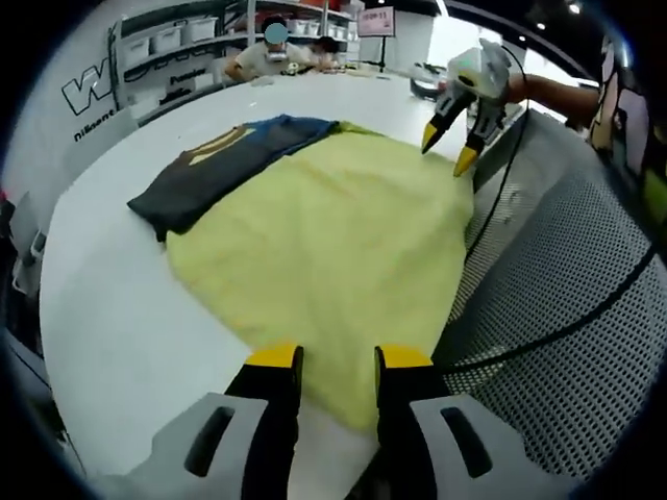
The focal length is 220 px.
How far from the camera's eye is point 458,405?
0.049 meters

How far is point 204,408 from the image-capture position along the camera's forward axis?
4.6 cm

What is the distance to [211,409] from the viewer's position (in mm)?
46

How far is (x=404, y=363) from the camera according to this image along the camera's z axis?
0.084 m

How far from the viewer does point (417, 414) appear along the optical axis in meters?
0.050

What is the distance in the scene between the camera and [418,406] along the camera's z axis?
0.175 ft

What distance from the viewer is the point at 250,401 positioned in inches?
2.21
